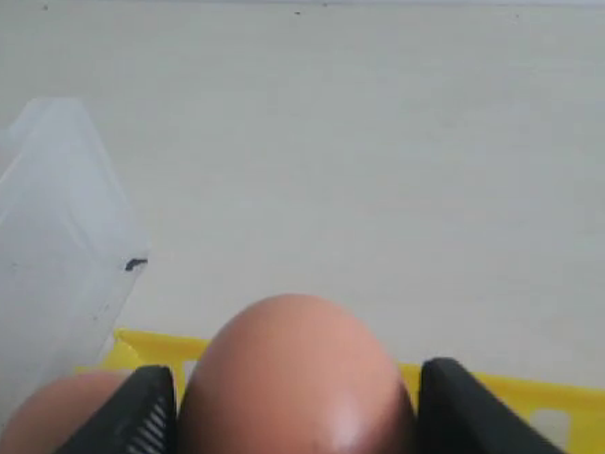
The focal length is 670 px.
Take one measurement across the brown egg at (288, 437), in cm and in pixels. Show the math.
Real size: about 3.7 cm
Edge pixels: (178, 437), (414, 437)
Apparent size = 414 - 178 = 236 px
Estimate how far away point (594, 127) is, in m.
0.278
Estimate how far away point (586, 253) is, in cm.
23.4
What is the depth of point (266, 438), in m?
0.096
